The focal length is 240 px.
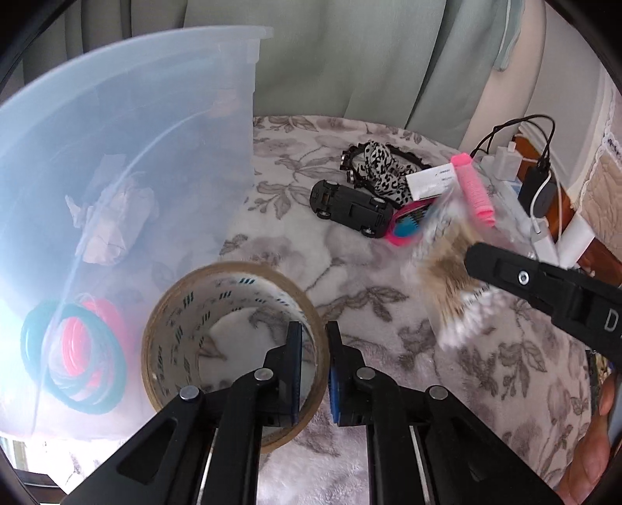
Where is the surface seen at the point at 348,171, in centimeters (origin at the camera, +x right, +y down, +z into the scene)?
(4.4, -11.0, 25.5)

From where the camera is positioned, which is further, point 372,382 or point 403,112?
point 403,112

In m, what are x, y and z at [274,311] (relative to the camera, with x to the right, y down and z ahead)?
(-0.024, 0.031, 0.161)

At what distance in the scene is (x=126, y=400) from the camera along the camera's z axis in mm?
112

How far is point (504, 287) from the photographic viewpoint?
3.35 inches

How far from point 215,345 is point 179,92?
147 millimetres

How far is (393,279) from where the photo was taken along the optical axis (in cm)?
18.1

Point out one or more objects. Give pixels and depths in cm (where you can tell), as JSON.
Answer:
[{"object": "clear container", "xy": [128, 128]}, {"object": "stiff tape roll", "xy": [233, 342], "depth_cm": 14.6}]

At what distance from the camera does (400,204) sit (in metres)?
0.217

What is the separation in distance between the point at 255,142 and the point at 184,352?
29.0 cm

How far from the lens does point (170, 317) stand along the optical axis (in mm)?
110

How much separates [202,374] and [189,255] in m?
0.094

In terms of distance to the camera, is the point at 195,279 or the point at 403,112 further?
the point at 403,112

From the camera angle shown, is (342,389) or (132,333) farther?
(132,333)

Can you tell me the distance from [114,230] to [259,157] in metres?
0.193

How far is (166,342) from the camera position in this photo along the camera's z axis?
107 millimetres

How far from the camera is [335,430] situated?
11.7 centimetres

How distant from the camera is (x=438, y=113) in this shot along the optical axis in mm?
301
